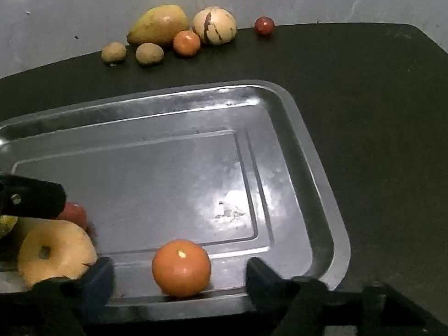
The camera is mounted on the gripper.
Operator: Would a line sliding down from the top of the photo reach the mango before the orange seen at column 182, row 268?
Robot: Yes
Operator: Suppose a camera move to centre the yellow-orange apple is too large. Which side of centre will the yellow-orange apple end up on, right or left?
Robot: Right
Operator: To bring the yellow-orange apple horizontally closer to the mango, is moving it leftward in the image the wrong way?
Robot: Yes
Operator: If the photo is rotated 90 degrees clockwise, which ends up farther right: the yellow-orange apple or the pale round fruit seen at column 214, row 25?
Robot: The pale round fruit
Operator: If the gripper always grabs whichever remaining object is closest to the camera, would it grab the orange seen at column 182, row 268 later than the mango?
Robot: No
